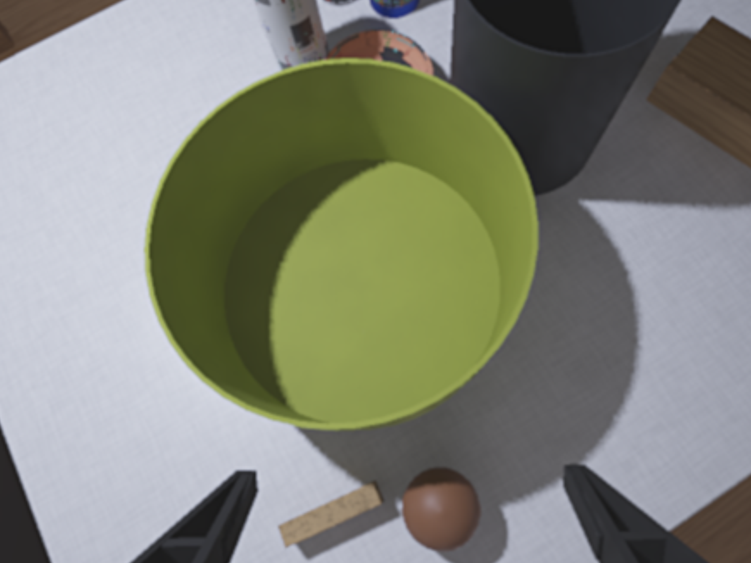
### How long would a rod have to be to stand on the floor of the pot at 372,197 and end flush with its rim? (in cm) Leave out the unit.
13.1

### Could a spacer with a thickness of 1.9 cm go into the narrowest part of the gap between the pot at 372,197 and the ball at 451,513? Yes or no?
yes

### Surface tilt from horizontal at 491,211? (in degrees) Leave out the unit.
88

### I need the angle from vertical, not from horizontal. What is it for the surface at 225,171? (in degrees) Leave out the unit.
1

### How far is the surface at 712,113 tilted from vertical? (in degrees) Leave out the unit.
0

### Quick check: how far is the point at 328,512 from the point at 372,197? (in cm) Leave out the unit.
26.4

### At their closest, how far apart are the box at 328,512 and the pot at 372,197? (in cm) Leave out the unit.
3.7

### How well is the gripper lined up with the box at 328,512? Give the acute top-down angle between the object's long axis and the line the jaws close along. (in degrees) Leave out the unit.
23

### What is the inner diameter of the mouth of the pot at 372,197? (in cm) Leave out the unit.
24.7

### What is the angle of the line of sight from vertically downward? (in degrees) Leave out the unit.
17

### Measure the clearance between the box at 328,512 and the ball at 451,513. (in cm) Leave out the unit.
1.5

